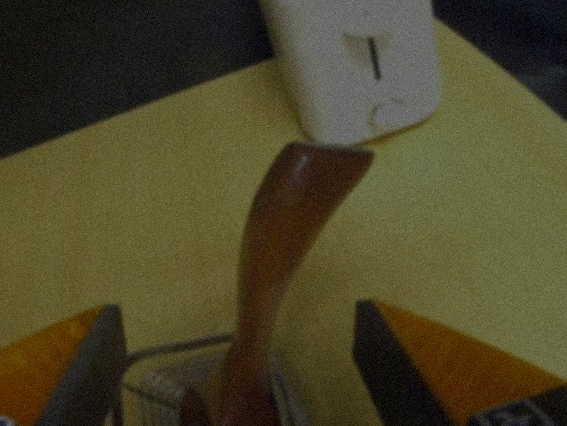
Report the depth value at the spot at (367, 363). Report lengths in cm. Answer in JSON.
{"answer_cm": 14.4}

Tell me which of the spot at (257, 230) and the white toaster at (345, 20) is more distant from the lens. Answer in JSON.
{"answer": "white toaster at (345, 20)"}

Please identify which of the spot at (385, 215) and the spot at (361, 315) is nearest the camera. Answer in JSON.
{"answer": "spot at (361, 315)"}

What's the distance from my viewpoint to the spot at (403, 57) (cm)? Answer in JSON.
{"answer_cm": 31.6}

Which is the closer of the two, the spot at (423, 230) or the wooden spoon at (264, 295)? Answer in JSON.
{"answer": "wooden spoon at (264, 295)"}

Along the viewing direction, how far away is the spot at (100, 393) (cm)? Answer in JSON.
{"answer_cm": 12.0}

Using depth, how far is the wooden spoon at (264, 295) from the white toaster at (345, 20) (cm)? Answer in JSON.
{"answer_cm": 22.0}

